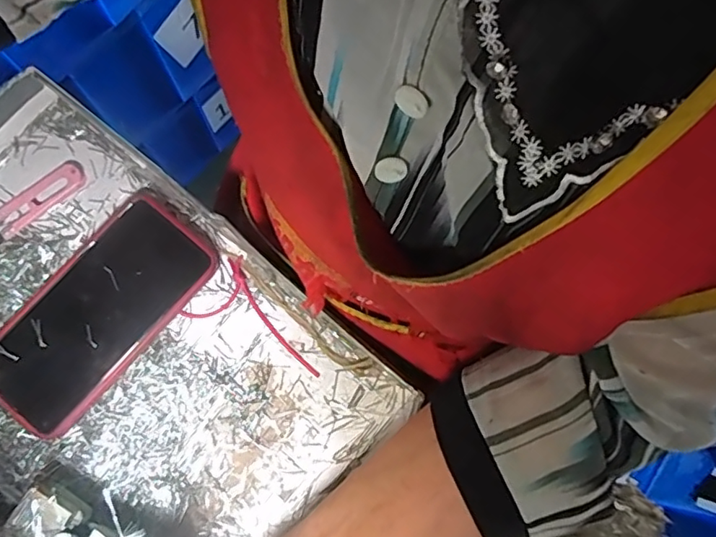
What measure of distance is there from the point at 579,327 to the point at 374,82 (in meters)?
0.126

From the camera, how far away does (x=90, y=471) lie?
0.335 meters

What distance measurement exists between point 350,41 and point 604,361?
169mm

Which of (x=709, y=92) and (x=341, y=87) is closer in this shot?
(x=709, y=92)

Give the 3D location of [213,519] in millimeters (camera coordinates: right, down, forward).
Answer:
(-92, 159, 340)

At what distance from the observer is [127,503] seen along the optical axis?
336 mm

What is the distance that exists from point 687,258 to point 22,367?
14.19 inches

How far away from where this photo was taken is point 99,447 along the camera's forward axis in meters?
0.340

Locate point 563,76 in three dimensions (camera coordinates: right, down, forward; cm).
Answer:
(5.6, -5.3, 16.3)

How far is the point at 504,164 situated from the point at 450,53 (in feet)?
0.123

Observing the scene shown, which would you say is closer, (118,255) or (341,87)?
(341,87)

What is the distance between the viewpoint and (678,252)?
176mm

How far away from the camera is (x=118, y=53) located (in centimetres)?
70.1

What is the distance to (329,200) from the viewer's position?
269mm

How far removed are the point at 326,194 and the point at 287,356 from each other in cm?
14.0

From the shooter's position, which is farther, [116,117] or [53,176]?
[116,117]

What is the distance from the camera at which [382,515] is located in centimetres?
24.8

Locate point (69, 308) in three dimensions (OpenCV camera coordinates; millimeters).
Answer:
(-188, 26, 350)

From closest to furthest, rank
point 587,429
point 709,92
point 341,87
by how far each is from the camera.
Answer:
point 709,92
point 341,87
point 587,429

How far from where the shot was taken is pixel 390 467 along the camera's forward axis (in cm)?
26.8

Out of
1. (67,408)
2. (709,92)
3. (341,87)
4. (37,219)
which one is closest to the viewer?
(709,92)

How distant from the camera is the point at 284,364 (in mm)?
366
